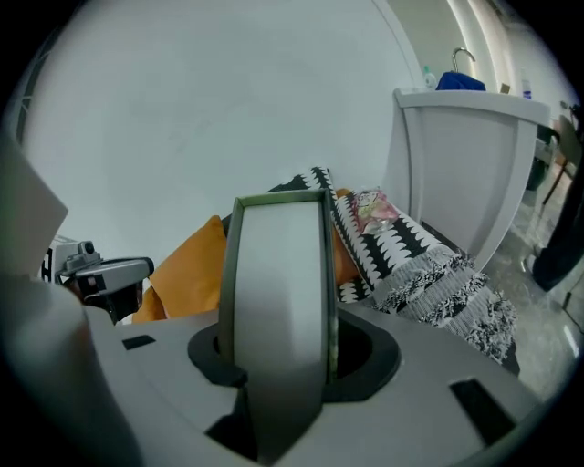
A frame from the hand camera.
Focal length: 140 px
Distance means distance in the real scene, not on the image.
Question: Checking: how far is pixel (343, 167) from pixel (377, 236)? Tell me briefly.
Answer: That's roughly 0.337 metres.

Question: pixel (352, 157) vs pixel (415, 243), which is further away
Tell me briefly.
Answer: pixel (352, 157)

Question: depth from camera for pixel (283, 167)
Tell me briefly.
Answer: 0.441 metres, roughly.

